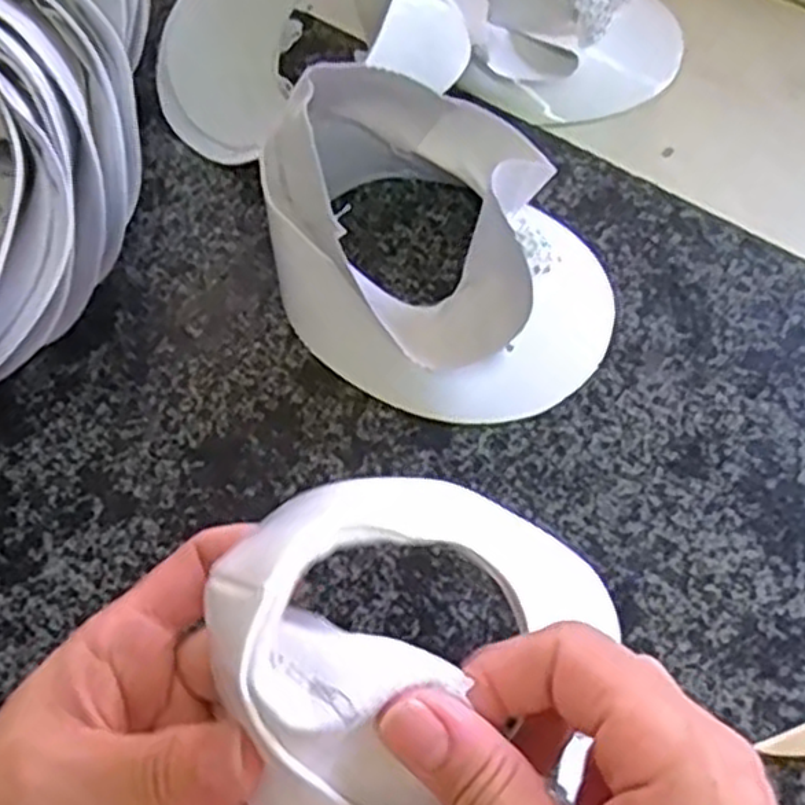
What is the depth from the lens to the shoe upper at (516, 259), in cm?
36.6
